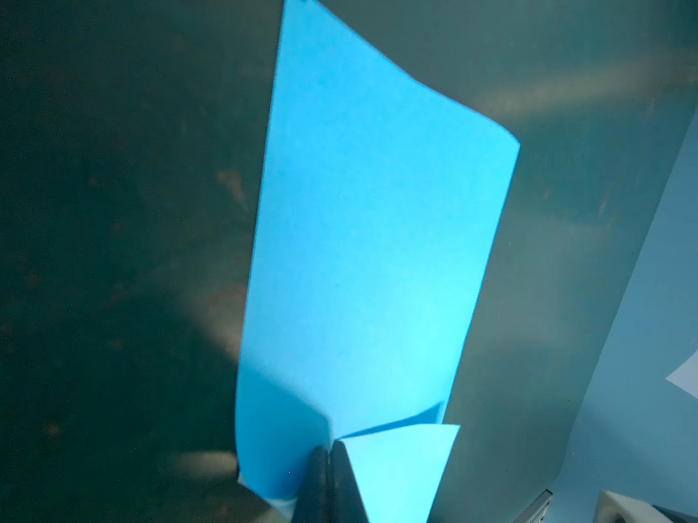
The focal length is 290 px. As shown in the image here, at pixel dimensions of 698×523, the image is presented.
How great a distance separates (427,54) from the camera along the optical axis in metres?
0.087

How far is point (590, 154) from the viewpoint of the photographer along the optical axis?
0.681 feet

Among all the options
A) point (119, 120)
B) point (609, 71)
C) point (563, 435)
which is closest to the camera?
point (119, 120)

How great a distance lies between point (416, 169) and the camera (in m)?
0.090

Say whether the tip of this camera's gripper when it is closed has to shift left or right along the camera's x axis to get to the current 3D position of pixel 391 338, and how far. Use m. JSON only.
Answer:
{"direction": "right", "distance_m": 0.022}

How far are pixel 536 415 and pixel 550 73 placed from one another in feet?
0.933

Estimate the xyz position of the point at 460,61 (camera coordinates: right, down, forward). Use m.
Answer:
(0.034, -0.057, 0.097)

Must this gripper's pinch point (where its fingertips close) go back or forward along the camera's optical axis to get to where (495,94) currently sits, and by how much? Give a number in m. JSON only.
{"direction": "forward", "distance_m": 0.024}

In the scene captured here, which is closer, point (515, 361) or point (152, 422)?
point (152, 422)

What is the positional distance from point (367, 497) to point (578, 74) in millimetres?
210

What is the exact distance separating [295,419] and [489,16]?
131 mm

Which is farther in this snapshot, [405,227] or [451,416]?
[451,416]

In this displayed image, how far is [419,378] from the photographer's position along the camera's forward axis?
11.9cm

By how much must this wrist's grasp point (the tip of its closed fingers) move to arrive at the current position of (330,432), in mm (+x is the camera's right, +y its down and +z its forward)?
(2, -5, -1)

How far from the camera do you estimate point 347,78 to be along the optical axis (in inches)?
2.73

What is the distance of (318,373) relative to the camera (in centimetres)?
8.1

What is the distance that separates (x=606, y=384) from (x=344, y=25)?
650 millimetres

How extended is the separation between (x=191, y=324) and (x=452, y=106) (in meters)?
0.095

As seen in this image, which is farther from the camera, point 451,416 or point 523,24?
point 451,416

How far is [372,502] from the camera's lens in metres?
0.115

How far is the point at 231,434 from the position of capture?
6.9 centimetres

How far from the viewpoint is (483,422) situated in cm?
19.3

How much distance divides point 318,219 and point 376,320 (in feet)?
0.126

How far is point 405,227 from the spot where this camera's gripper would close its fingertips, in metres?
0.070

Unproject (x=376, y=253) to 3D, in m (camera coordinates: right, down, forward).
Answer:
(0.007, -0.002, 0.086)

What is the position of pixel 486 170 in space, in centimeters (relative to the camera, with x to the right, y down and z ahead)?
(5.2, -3.2, 11.9)

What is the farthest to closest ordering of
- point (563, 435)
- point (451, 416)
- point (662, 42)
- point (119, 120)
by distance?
1. point (563, 435)
2. point (662, 42)
3. point (451, 416)
4. point (119, 120)
